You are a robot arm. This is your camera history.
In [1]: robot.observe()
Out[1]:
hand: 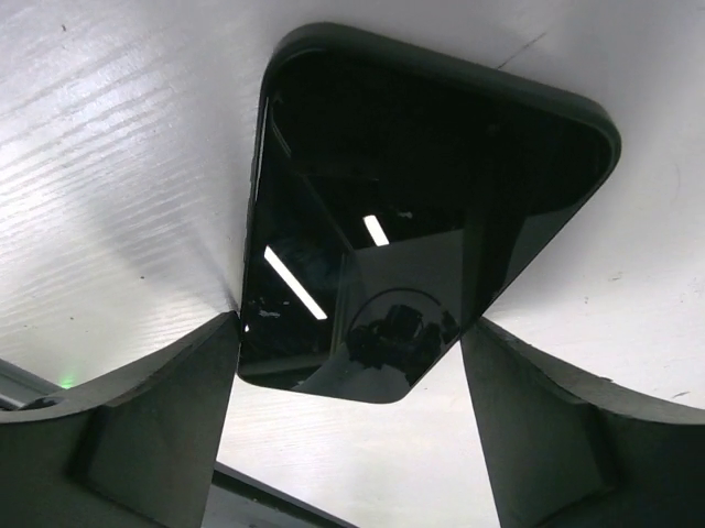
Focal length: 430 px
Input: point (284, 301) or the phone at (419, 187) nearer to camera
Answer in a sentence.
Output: Of point (284, 301) and the phone at (419, 187), the shallower in depth is the phone at (419, 187).
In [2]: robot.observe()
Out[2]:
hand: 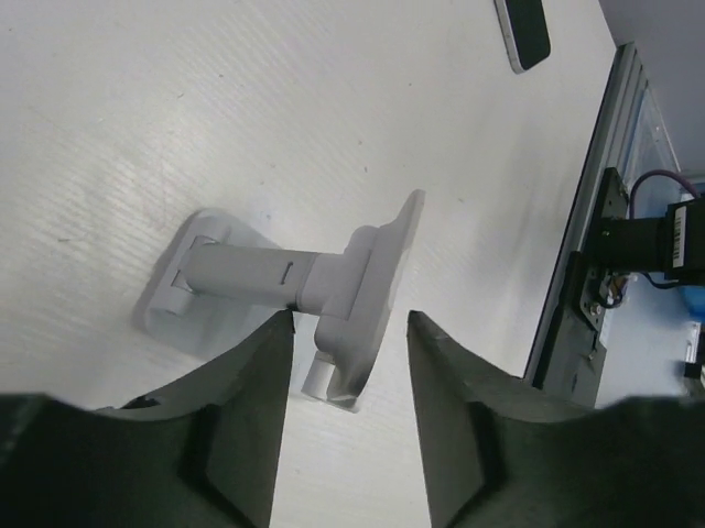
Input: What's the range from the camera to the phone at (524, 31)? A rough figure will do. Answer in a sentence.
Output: The distance from the camera to the phone at (524, 31) is 390 mm.
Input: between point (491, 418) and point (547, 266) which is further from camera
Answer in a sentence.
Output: Of point (491, 418) and point (547, 266), the more distant from the viewpoint is point (547, 266).
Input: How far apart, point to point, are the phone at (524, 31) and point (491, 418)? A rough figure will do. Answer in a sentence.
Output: The distance separating the phone at (524, 31) and point (491, 418) is roughly 429 mm.
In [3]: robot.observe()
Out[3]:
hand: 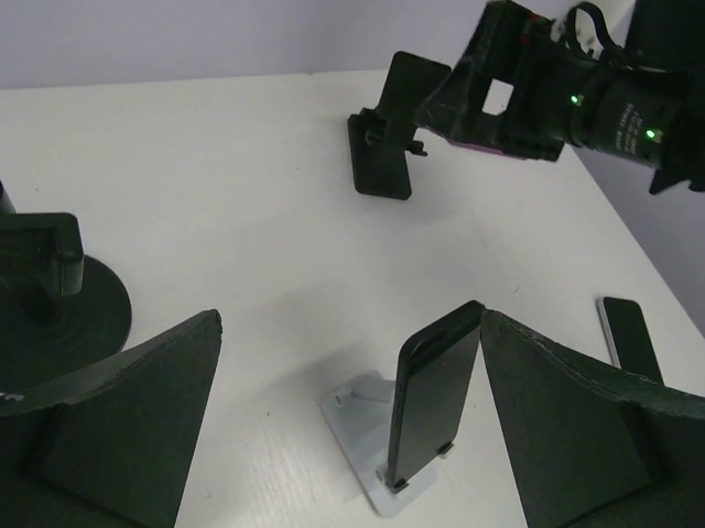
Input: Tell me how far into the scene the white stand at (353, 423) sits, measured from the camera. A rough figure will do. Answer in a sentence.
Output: The camera is separated from the white stand at (353, 423) by 376 mm.
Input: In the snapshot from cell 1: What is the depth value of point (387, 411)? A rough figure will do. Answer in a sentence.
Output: The distance from the camera to point (387, 411) comes out to 210 mm.
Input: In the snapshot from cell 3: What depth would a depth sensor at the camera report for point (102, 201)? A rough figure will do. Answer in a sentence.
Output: Seen from the camera, point (102, 201) lies at a depth of 378 mm.
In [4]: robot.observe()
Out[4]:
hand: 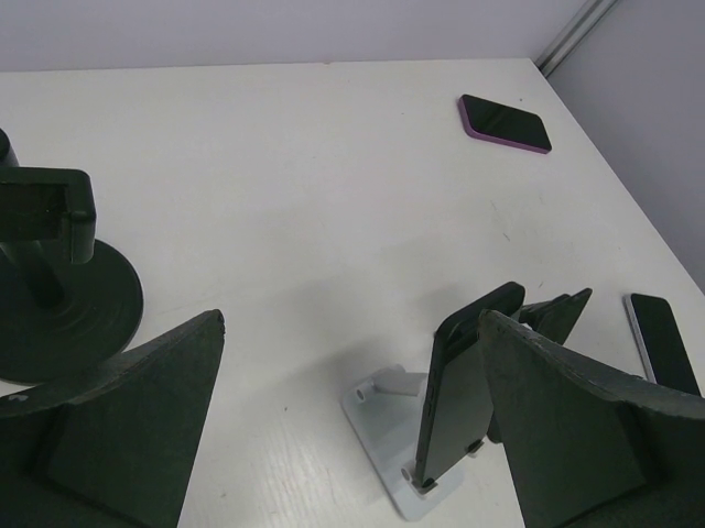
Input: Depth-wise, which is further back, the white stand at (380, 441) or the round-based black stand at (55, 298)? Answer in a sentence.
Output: Comparing how far the white stand at (380, 441) and the round-based black stand at (55, 298) are from the camera, the farther is the white stand.
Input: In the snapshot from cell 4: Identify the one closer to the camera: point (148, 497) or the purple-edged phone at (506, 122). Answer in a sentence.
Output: In the comparison between point (148, 497) and the purple-edged phone at (506, 122), the closer to the camera is point (148, 497).
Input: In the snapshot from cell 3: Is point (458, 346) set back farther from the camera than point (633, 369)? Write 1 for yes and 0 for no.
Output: 0
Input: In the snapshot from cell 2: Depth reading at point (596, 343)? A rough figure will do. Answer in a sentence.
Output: Along the camera's viewing axis, point (596, 343) is 508 mm out.
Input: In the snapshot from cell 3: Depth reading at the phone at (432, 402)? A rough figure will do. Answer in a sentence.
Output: The distance between the lens and the phone at (432, 402) is 285 mm.
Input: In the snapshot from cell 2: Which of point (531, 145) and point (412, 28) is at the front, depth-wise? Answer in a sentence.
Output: When point (531, 145) and point (412, 28) are compared by distance to the camera, the closer is point (412, 28).
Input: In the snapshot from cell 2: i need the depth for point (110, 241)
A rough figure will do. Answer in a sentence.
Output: In camera coordinates, point (110, 241) has a depth of 181 mm.
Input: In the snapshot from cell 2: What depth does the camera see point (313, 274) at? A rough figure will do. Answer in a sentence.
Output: The distance between the lens and point (313, 274) is 146 mm.
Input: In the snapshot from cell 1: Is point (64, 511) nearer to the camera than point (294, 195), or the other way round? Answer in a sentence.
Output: Point (294, 195) and point (64, 511) differ in depth, and the closer of them is point (64, 511).
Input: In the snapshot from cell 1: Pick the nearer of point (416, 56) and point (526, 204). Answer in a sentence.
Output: Of point (526, 204) and point (416, 56), the one nearer the lens is point (416, 56).
